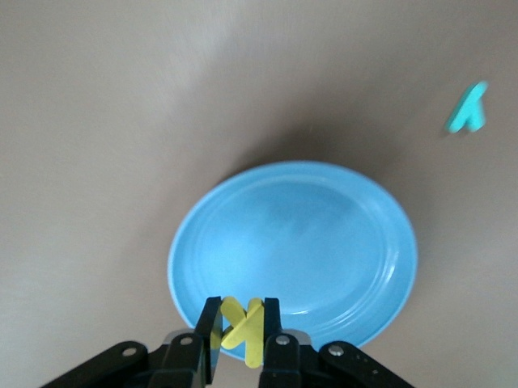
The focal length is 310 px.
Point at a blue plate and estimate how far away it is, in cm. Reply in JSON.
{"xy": [308, 234], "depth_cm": 25.8}
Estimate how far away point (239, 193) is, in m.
0.236
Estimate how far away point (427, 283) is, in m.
0.288
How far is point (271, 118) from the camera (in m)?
0.228
